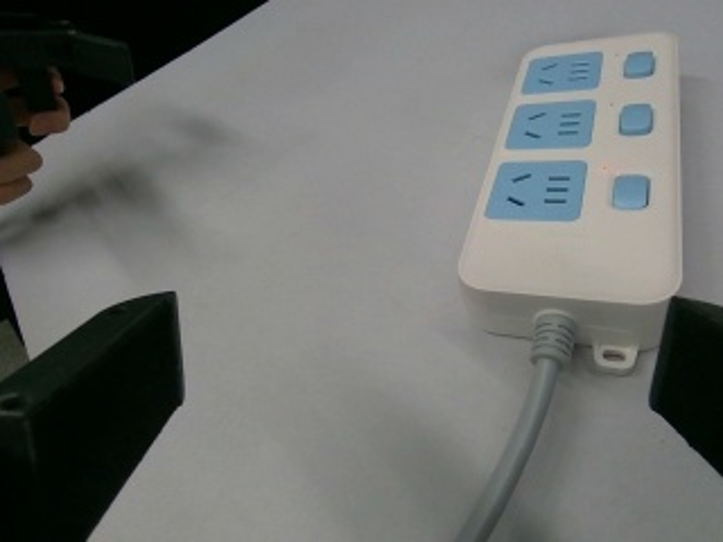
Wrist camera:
[request] Can you tell me which is farther away, the strip at column 575, row 184 or the surface at column 258, row 23?
[reply] The surface at column 258, row 23.
[request] Need to know if the surface at column 626, row 484 is further from the camera than the surface at column 16, row 109.
[reply] No.
[request] What distance separates the surface at column 319, row 93 from the strip at column 575, row 184?
[reply] 23.8 cm.
[request] Please determine whether the surface at column 378, row 509 is closer to the camera than the surface at column 86, row 380.
[reply] No.
[request] How far does the surface at column 319, row 93 lie from the point of view of this shot?
[reply] 36.9 cm.
[request] What's the as-the-crow-flies distance from the surface at column 258, row 23 to the surface at column 16, row 109?
[reply] 29.3 cm.
[request] Measure the straight-line distance from the surface at column 626, row 484 to the surface at column 378, row 509.
[reply] 7.5 cm.
[request] Estimate how far from the lens the surface at column 190, row 251 is.
[reply] 28.8 cm.
